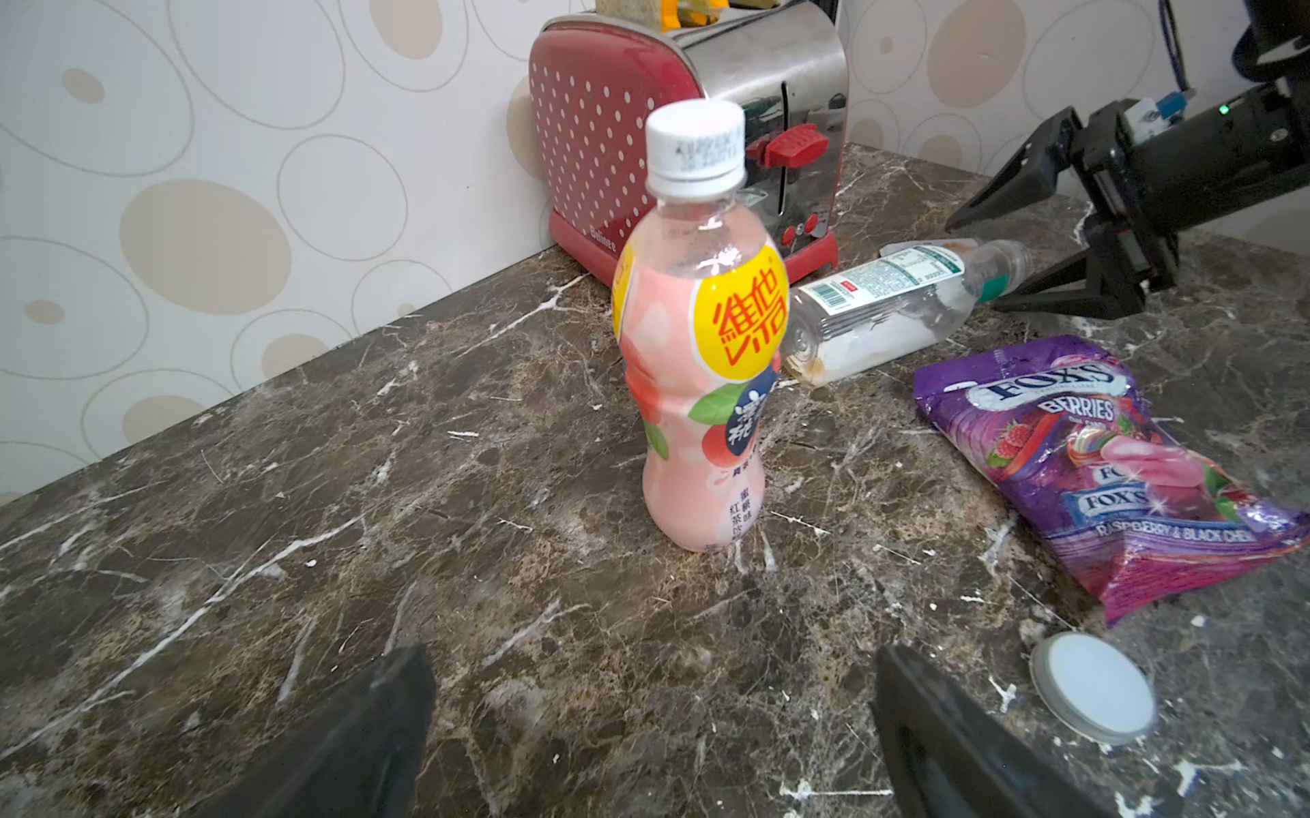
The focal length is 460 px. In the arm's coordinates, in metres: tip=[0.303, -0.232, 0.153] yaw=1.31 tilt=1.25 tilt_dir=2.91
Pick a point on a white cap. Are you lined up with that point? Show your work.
White cap: pixel (693, 129)
Going straight down, the gripper lands at: (680, 785)
Offset right in the image ≈ 0.018 m
Offset up in the image ≈ 0.111 m
Image right, in the arm's axes = (cos(yaw), sin(yaw)) = (cos(1.31), sin(1.31)) = (0.258, 0.966)
Image up, in the arm's axes = (-sin(yaw), cos(yaw)) = (-0.966, 0.258)
Move = offset right · image right + offset up · image up = 0.018 · (0.258, 0.966) + 0.111 · (-0.966, 0.258) = (-0.103, 0.046) m
Target = tip + move = (0.303, -0.232) + (-0.103, 0.046) = (0.200, -0.186) m
Distance to move = √((-0.103)² + 0.046²) = 0.113 m
Lined up (within 0.02 m)? 0.113 ≥ 0.02, so no
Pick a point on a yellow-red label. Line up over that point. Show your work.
Yellow-red label: pixel (739, 313)
Going straight down, the gripper lands at: (680, 785)
Offset right in the image ≈ 0.031 m
Offset up in the image ≈ 0.096 m
Image right, in the arm's axes = (cos(yaw), sin(yaw)) = (cos(1.31), sin(1.31)) = (0.258, 0.966)
Image up, in the arm's axes = (-sin(yaw), cos(yaw)) = (-0.966, 0.258)
Move = offset right · image right + offset up · image up = 0.031 · (0.258, 0.966) + 0.096 · (-0.966, 0.258) = (-0.085, 0.055) m
Target = tip + move = (0.303, -0.232) + (-0.085, 0.055) = (0.218, -0.177) m
Distance to move = √((-0.085)² + 0.055²) = 0.101 m
Lined up to begin with (within 0.02 m)? 0.101 ≥ 0.02, so no
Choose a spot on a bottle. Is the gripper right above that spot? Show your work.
Bottle: pixel (703, 274)
Going straight down, the gripper lands at: (680, 785)
Offset right in the image ≈ 0.019 m
Offset up in the image ≈ 0.101 m
Image right, in the arm's axes = (cos(yaw), sin(yaw)) = (cos(1.31), sin(1.31)) = (0.258, 0.966)
Image up, in the arm's axes = (-sin(yaw), cos(yaw)) = (-0.966, 0.258)
Move = offset right · image right + offset up · image up = 0.019 · (0.258, 0.966) + 0.101 · (-0.966, 0.258) = (-0.093, 0.044) m
Target = tip + move = (0.303, -0.232) + (-0.093, 0.044) = (0.210, -0.188) m
Distance to move = √((-0.093)² + 0.044²) = 0.103 m
Lined up (within 0.02 m)? 0.103 ≥ 0.02, so no
